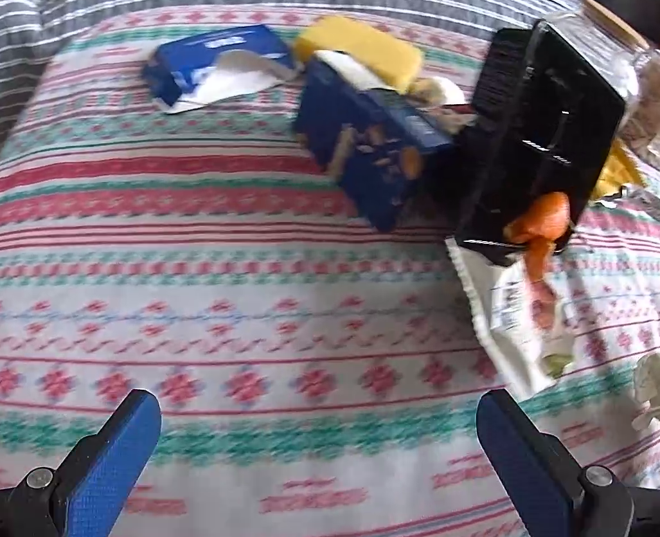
Checking: how far is the surface at [29, 260] from the yellow sponge at [365, 48] (centimeters)?
25.7 centimetres

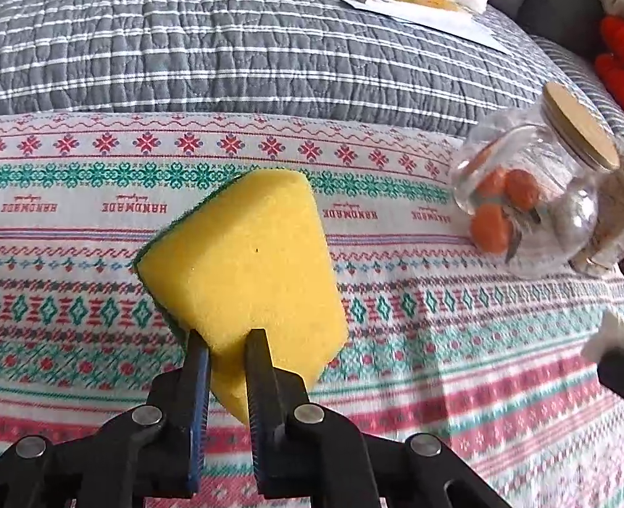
Checking: how far is the patterned tablecloth at [56, 323] from the yellow sponge at [250, 261] (centimeters)?
12.9 centimetres

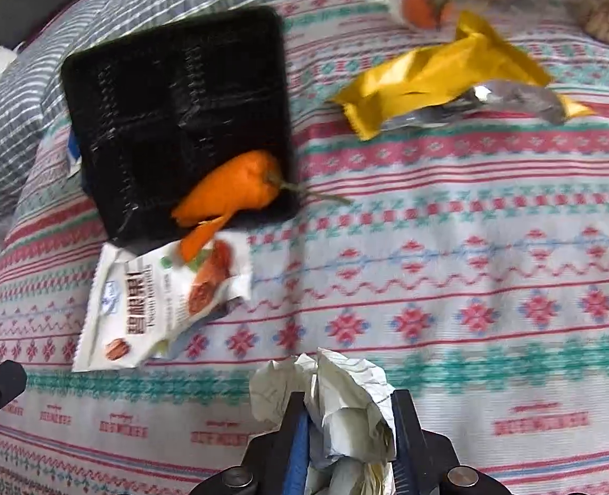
Checking: how far is the tabletop at [533, 269] from the black plastic tray at [176, 106] (centimeters)?
19.2 centimetres

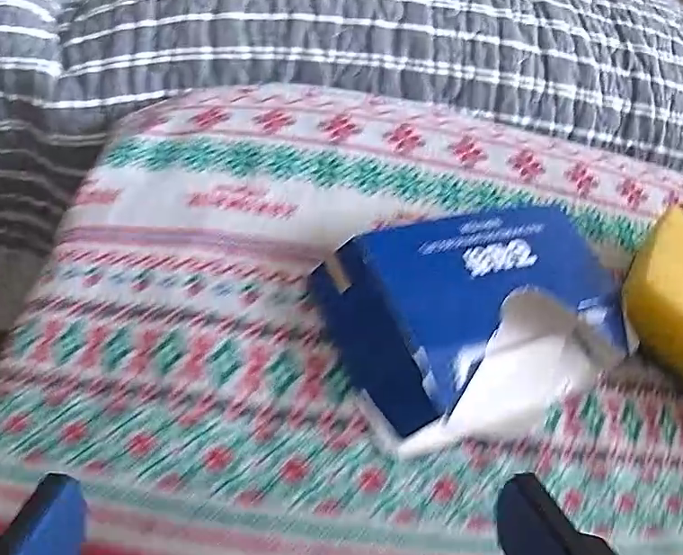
Checking: how far is the surface at [203, 255] from the torn blue cardboard tissue box at [454, 307] (centimeters)?
8.7 centimetres

